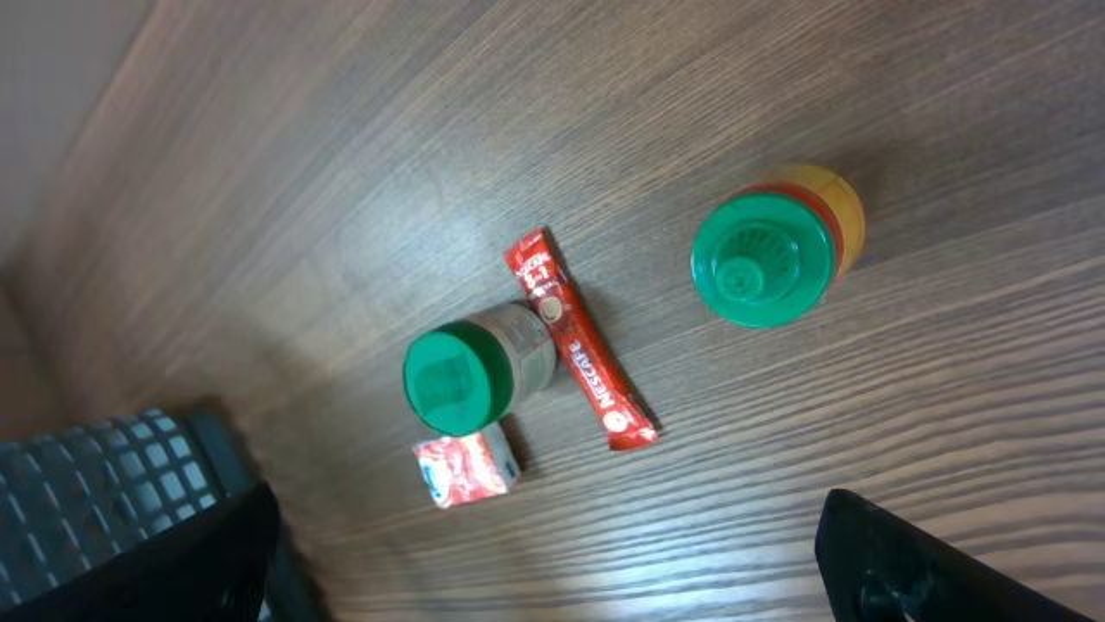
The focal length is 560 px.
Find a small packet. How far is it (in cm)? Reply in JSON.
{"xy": [470, 465], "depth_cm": 40.7}
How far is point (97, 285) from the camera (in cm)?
67.5
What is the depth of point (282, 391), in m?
0.542
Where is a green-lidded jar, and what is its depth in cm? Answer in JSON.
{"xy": [480, 361], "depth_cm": 31.0}
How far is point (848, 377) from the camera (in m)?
0.299
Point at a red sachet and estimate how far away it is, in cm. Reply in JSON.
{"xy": [631, 432], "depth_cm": 35.8}
